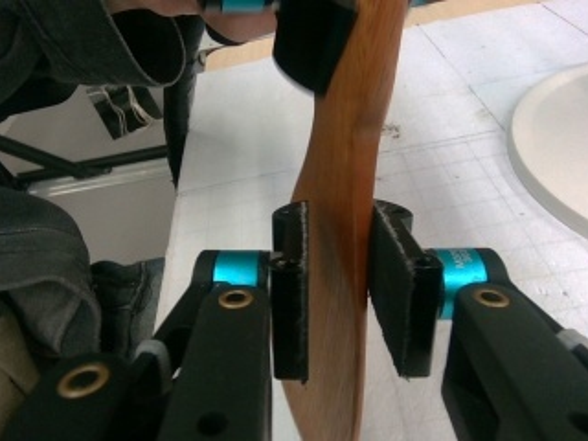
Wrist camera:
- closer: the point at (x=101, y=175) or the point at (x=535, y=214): point at (x=535, y=214)
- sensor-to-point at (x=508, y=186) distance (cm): 25.2
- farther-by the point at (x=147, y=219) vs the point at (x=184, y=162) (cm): 92.9
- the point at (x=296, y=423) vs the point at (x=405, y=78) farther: point at (x=405, y=78)
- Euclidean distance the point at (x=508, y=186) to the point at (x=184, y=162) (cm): 24.2
